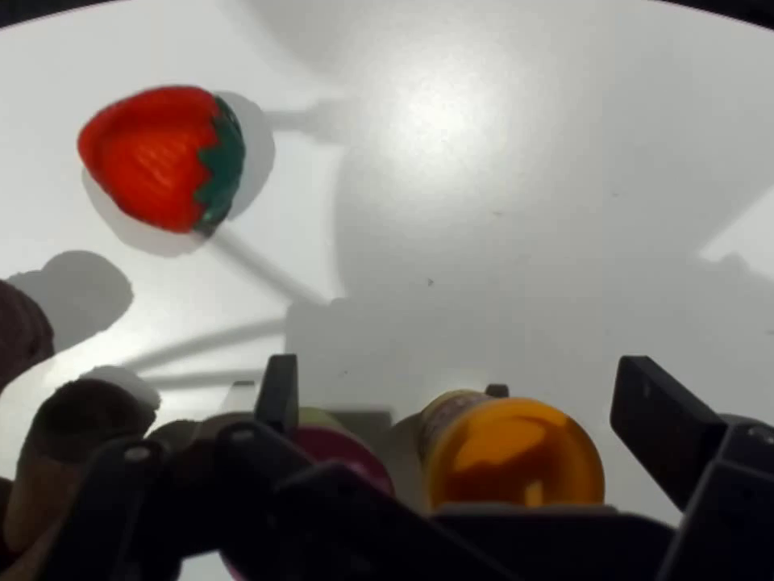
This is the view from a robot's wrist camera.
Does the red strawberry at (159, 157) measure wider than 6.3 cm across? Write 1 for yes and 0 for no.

0

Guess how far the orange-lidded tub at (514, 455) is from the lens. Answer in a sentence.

The z-distance from the camera to the orange-lidded tub at (514, 455) is 16.4 cm.

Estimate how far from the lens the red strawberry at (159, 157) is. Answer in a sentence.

The estimated depth of the red strawberry at (159, 157) from the camera is 17.4 cm.

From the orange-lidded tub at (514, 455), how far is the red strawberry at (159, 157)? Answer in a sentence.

The direct distance between the orange-lidded tub at (514, 455) and the red strawberry at (159, 157) works out to 13.3 cm.

